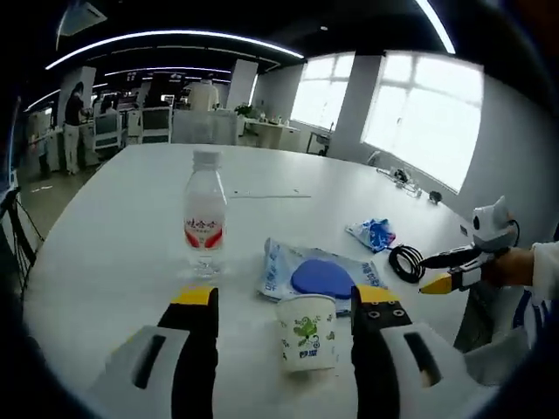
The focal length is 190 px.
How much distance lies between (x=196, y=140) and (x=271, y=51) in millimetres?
4751

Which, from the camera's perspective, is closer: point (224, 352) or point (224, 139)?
point (224, 352)

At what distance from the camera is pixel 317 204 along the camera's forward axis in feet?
1.769

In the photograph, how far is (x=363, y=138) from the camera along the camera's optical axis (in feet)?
8.578

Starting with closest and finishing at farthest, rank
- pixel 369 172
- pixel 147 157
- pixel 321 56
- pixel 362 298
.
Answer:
pixel 362 298
pixel 147 157
pixel 369 172
pixel 321 56

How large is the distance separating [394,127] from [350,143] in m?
0.854

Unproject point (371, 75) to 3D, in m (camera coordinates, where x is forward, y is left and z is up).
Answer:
(2.193, -1.421, 2.161)

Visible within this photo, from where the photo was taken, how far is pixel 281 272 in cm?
26.7

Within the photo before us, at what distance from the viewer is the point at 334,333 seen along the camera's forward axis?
15.2 centimetres

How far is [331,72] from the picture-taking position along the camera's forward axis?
10.008 ft

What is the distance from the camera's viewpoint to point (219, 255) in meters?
0.225

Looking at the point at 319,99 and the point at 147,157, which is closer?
the point at 147,157

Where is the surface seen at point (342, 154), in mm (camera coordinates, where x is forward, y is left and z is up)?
(3004, -1008, 929)

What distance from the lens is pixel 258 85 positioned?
6.032 metres

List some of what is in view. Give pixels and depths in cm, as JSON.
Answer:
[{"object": "paper cup", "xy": [306, 332], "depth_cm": 14.7}, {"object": "blue pouch", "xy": [320, 278], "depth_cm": 27.1}]

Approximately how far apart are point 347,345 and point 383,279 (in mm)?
175

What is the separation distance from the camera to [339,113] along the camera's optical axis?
2.964 meters

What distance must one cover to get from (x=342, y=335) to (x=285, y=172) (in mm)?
631
